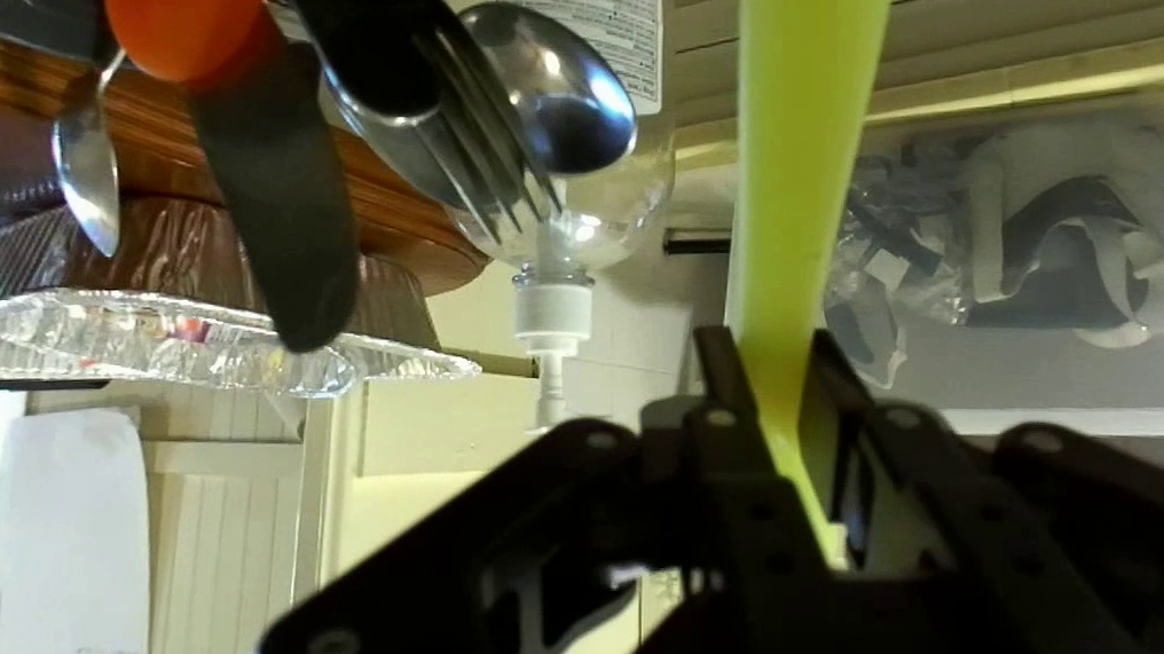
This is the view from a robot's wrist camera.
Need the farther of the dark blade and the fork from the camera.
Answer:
the fork
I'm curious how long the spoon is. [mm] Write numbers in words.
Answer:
forty-six millimetres
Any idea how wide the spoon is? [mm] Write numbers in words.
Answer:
twenty-six millimetres
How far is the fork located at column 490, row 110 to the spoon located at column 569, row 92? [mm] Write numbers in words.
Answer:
twenty-one millimetres
